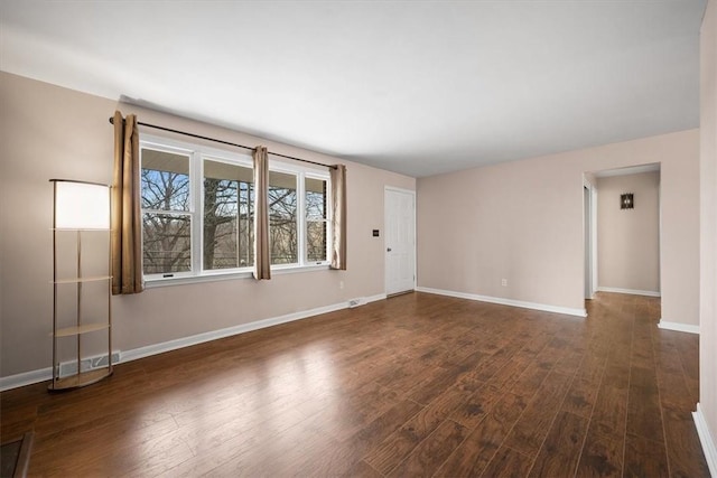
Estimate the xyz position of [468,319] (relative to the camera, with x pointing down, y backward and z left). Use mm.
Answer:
(1162, -4082, -1590)

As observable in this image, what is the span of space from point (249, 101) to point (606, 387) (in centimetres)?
395

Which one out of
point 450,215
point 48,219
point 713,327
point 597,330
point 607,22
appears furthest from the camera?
point 450,215

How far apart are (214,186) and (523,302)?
5.05 meters

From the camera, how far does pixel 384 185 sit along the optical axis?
5570 mm

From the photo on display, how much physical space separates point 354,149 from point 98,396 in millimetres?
3842

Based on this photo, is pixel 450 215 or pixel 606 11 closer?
pixel 606 11

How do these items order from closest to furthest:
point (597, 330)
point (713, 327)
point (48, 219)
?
1. point (713, 327)
2. point (48, 219)
3. point (597, 330)

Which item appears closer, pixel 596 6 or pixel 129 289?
pixel 596 6

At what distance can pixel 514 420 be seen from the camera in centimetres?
183

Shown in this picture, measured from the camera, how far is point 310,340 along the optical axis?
3.27 m

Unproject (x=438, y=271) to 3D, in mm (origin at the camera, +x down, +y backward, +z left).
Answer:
(682, -5949, -1682)

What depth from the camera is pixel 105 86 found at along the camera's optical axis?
2.49m

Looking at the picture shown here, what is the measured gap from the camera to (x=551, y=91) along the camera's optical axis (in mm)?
2557

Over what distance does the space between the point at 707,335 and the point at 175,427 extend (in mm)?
3170

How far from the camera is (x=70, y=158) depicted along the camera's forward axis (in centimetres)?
251

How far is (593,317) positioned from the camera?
13.6 ft

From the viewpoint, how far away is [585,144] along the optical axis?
407 centimetres

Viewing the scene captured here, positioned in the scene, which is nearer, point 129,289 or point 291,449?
point 291,449

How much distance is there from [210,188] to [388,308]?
10.5ft

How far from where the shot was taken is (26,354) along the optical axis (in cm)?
233

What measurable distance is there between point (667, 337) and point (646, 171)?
3885 mm

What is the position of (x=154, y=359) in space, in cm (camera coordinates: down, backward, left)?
(119, -279, 201)
